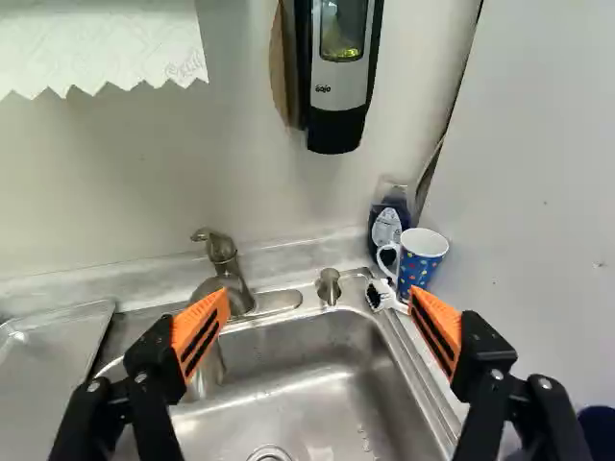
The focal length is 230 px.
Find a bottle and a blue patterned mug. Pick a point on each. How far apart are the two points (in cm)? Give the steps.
Bottle: pixel (389, 220), depth ≈ 47.6 cm
Blue patterned mug: pixel (421, 250), depth ≈ 43.6 cm
Gap in the image plane ≈ 7.7 cm
Depth gap = 47.6 − 43.6 = 4.0 cm
Distance = √(gap in the image plane² + depth gap²) = √(7.7² + 4.0²) = 8.7 cm
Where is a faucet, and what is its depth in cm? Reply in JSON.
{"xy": [221, 249], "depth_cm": 38.0}
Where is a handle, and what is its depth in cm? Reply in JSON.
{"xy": [385, 269], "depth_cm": 50.1}
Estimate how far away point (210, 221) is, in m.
0.469
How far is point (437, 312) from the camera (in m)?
0.141
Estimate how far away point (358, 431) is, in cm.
48.7
